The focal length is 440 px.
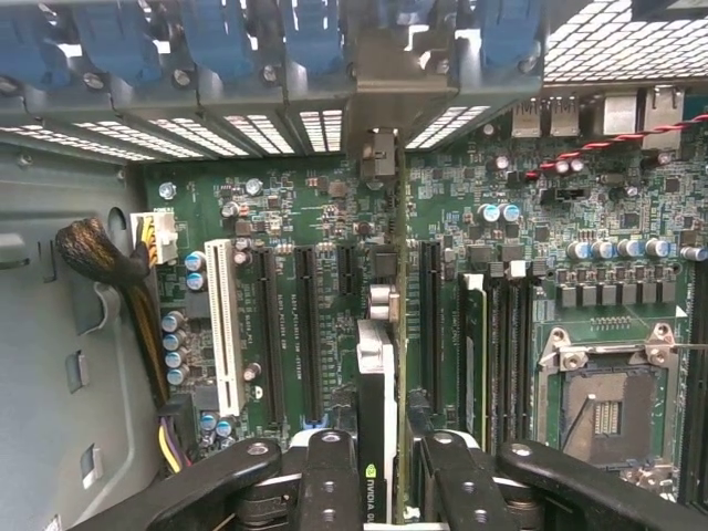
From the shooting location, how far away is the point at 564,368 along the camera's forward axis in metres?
0.225

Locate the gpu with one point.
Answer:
(376,405)

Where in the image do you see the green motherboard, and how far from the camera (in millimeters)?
[321, 199], 214 millimeters

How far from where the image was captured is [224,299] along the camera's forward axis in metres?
0.208

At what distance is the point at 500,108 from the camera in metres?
0.123

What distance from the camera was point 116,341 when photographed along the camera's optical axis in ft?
0.633

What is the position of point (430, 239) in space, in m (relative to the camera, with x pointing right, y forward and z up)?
(0.039, 0.218, 0.016)

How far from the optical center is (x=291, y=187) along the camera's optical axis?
213 mm

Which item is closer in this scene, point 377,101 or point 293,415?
point 377,101

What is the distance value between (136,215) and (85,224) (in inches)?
1.58

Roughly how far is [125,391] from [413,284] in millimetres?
145

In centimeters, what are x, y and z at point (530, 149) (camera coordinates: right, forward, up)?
(8.7, 21.2, 5.9)

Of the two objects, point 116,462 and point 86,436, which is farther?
point 116,462

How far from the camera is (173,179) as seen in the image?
211mm

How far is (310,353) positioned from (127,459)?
0.096m

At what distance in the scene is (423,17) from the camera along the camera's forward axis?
0.097 metres

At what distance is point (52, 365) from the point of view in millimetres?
150

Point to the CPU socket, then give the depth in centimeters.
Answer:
[603,414], 23.3 centimeters

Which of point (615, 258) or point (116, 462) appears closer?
point (116, 462)

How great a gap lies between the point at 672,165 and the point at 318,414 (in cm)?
22.1
